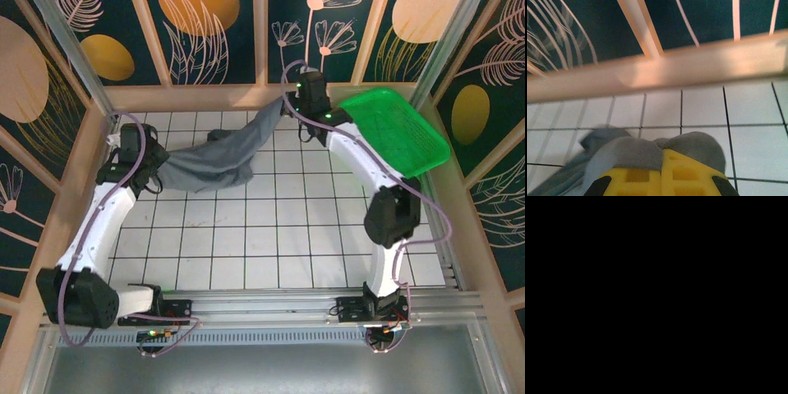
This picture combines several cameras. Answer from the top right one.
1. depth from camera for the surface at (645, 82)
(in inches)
17.1 inches
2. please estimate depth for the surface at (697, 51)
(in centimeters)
33.2 centimeters
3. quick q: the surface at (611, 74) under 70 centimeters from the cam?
Yep
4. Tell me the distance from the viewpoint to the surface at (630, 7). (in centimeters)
26.6 centimeters
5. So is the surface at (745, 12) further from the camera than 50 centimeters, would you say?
Nope
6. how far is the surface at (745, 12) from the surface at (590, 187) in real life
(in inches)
12.2 inches
